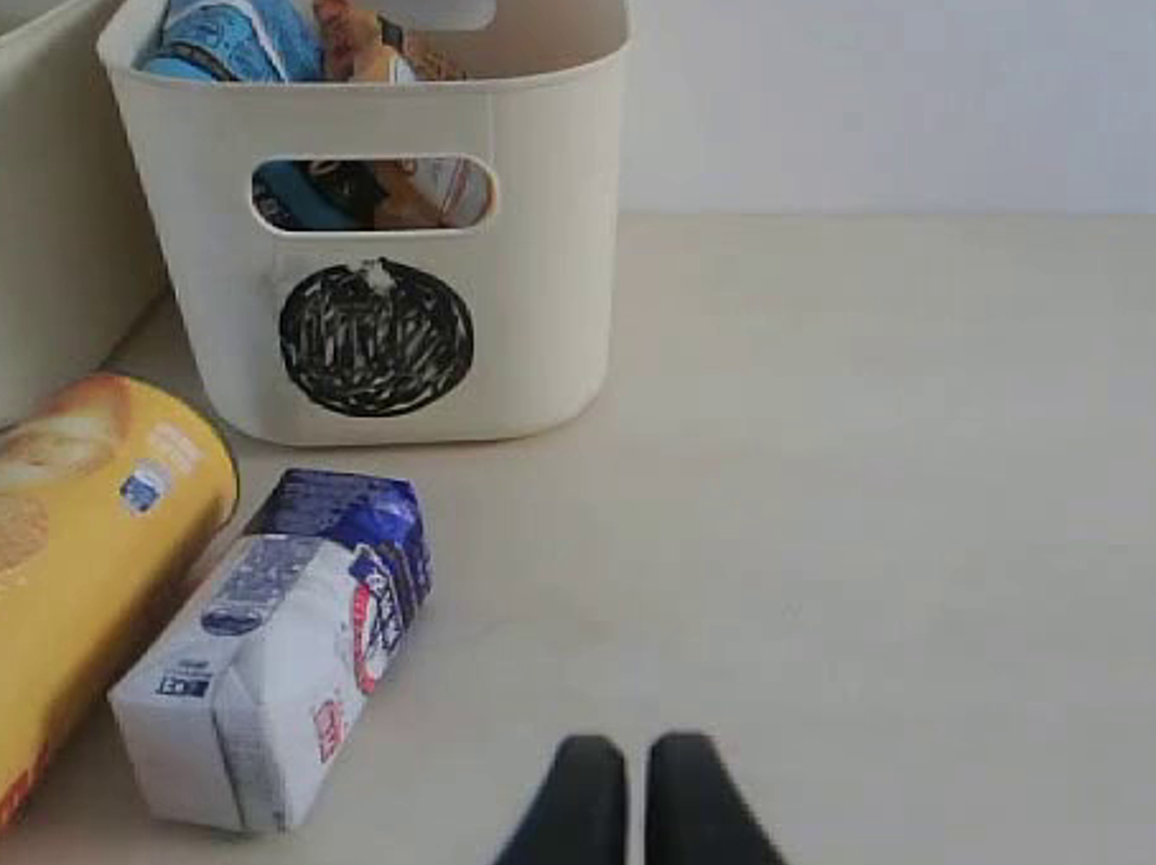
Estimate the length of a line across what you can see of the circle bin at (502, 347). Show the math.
True span ~ 15.8 cm
Edge pixels: (146, 186), (617, 186)
Span in pixels = 617 - 146 = 471 px
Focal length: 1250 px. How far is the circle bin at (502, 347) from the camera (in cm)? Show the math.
Distance = focal length * true span / span in pixels = 1250 * 15.8 / 471 = 41.9 cm
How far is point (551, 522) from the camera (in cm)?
44.5
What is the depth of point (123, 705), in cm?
31.0
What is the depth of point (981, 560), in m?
0.431
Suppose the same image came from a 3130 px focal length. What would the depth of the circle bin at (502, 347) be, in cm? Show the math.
Distance = focal length * true span / span in pixels = 3130 * 15.8 / 471 = 105.0 cm
